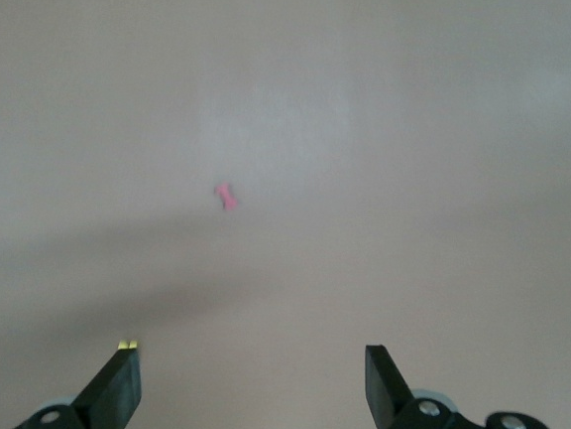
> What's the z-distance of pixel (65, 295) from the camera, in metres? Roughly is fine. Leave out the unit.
0.53
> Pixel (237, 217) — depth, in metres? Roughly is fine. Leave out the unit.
0.54
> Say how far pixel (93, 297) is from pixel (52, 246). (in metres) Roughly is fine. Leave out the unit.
0.09
